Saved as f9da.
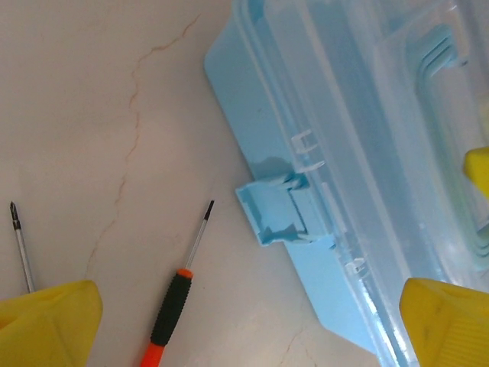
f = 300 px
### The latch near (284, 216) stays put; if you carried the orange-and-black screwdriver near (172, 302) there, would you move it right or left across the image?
right

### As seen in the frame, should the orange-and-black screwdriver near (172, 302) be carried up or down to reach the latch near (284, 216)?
up

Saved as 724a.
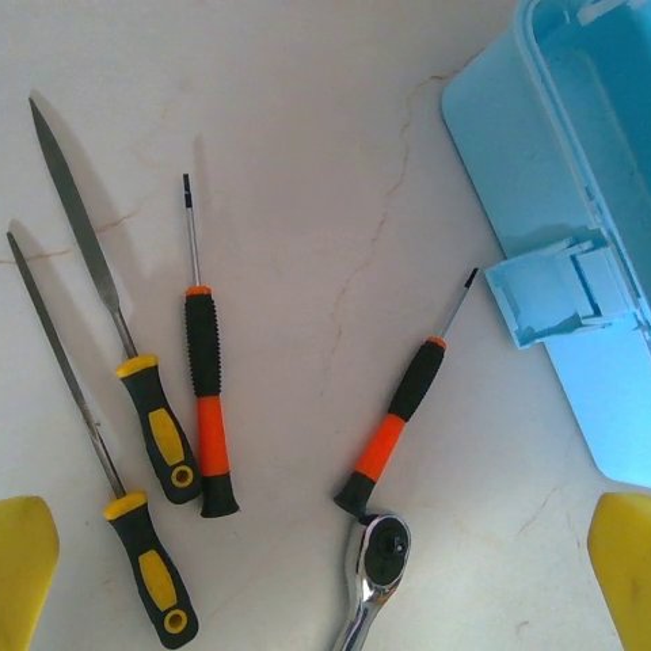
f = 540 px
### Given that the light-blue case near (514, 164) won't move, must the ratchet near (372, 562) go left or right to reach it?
right

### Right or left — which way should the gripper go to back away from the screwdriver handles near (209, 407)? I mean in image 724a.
right

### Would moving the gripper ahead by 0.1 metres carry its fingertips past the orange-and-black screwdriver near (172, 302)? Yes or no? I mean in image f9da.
Yes

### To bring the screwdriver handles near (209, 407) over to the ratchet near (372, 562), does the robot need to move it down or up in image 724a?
down

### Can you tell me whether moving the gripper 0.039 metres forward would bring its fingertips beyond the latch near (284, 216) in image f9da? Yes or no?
No

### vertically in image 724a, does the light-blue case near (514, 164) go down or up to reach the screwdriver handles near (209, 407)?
down

